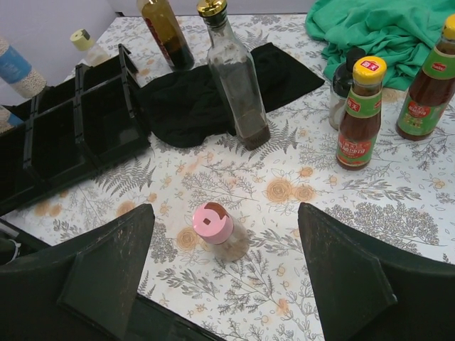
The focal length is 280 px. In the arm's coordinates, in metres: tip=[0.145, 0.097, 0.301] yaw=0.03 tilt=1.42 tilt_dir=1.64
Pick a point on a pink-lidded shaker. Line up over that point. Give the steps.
Pink-lidded shaker: at (222, 231)
Where the gripper would land: (285, 290)
Error right in the picture ≈ -0.061 m
Error up in the picture ≈ 0.057 m
Picture right, in the arm's axes = (cos(yaw), sin(yaw)) = (cos(0.03), sin(0.03)) = (1.000, 0.030)
Picture up, in the arm's axes = (-sin(yaw), cos(yaw)) = (-0.030, 1.000)
Move = error right · picture right + error up · picture up = -0.061 · (1.000, 0.030) + 0.057 · (-0.030, 1.000) = (-0.063, 0.055) m
New position = tip + move = (0.145, 0.097) + (-0.063, 0.055) = (0.082, 0.152) m
Distance to move = √((-0.063)² + 0.055²) = 0.084 m
Already lined up (within 0.02 m)? 0.084 ≥ 0.02, so no
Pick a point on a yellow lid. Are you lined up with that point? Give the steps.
Yellow lid: at (370, 67)
Where the gripper would land: (285, 290)
Error right in the picture ≈ 0.132 m
Error up in the picture ≈ 0.191 m
Picture right, in the arm's axes = (cos(yaw), sin(yaw)) = (cos(0.03), sin(0.03)) = (1.000, 0.030)
Picture up, in the arm's axes = (-sin(yaw), cos(yaw)) = (-0.030, 1.000)
Move = error right · picture right + error up · picture up = 0.132 · (1.000, 0.030) + 0.191 · (-0.030, 1.000) = (0.126, 0.195) m
New position = tip + move = (0.145, 0.097) + (0.126, 0.195) = (0.271, 0.292) m
Distance to move = √(0.126² + 0.195²) = 0.232 m
Lined up (within 0.02 m)? 0.232 ≥ 0.02, so no
